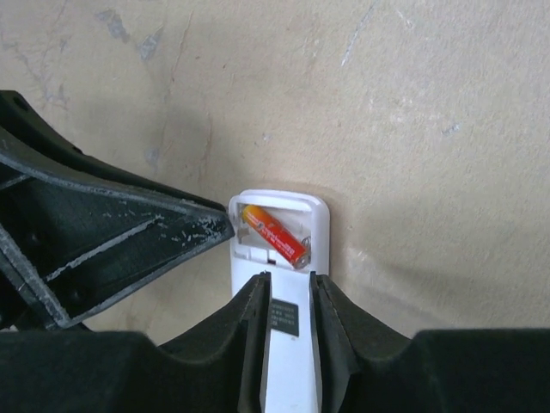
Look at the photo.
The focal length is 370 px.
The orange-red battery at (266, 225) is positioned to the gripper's left.
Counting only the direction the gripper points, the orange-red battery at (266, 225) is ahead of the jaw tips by 1.4 in.
